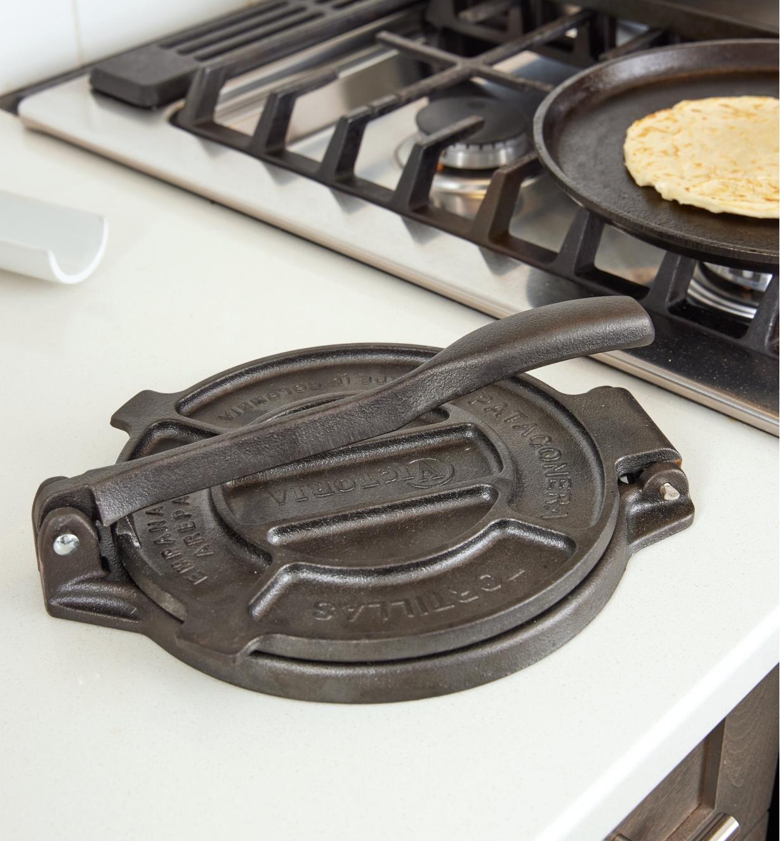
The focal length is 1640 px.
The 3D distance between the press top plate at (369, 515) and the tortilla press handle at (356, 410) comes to 5.2 cm.
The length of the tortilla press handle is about 26.1 cm.
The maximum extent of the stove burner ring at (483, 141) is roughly 7.5 cm.
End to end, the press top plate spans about 20.8 cm.
